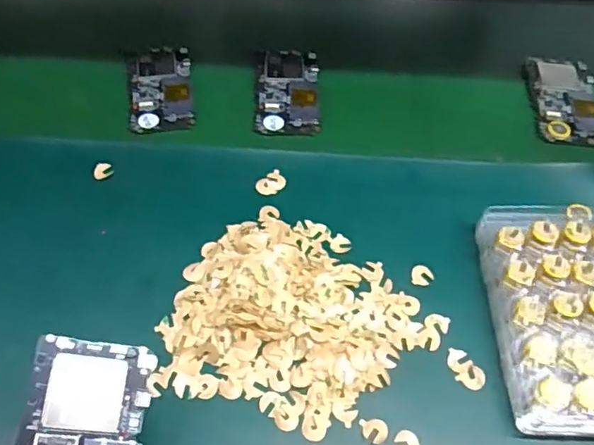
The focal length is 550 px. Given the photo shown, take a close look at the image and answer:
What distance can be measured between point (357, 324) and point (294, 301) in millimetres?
51

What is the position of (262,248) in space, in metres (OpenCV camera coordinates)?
(-0.029, 0.022, 0.447)

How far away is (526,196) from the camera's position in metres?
0.502

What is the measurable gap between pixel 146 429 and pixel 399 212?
27.7cm

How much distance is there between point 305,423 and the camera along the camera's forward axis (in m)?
0.380

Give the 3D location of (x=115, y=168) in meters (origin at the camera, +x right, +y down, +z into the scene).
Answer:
(-0.168, -0.050, 0.497)

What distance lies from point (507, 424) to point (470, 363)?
0.155ft

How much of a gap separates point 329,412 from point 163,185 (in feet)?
0.807

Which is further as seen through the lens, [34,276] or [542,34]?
[542,34]

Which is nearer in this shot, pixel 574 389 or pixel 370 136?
pixel 574 389

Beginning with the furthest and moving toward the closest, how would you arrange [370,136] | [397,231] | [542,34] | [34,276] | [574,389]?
[542,34]
[370,136]
[397,231]
[34,276]
[574,389]

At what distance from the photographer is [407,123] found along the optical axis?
22.35 inches

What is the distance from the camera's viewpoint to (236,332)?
40.1cm

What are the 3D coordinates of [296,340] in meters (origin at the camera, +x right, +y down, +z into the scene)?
(-0.001, 0.089, 0.409)

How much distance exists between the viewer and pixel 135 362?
32.3 centimetres

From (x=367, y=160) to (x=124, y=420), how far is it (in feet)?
1.065

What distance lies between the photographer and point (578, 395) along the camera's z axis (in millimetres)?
379

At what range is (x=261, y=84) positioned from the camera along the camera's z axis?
58.2 centimetres

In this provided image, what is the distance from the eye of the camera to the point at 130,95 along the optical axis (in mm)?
562

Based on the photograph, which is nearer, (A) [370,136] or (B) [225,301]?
(B) [225,301]

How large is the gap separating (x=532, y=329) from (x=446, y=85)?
0.986ft

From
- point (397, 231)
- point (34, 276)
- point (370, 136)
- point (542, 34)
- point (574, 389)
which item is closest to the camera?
point (574, 389)

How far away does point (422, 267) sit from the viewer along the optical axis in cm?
45.4
